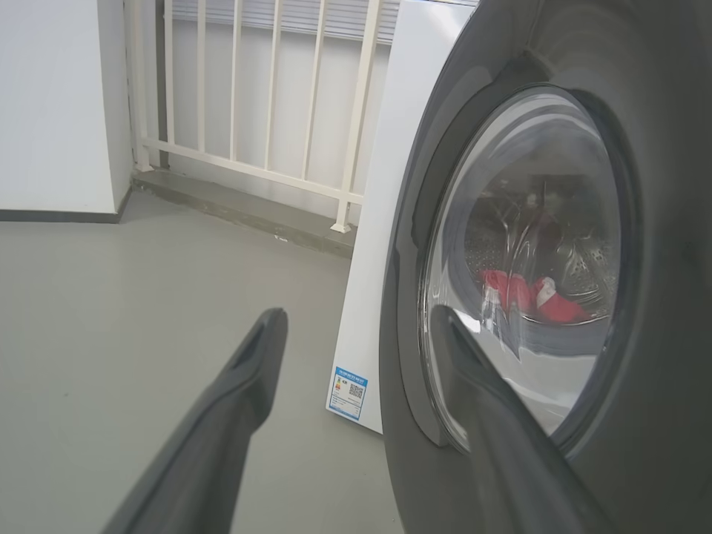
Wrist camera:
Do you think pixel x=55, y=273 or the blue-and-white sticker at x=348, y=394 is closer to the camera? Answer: the blue-and-white sticker at x=348, y=394
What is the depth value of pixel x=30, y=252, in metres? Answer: 1.053 m
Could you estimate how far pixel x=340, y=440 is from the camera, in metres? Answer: 0.687 m
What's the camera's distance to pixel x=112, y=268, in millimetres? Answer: 1039 mm
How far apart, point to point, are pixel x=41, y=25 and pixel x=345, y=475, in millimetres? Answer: 1421 mm
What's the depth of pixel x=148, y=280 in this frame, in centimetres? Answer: 101.2 cm
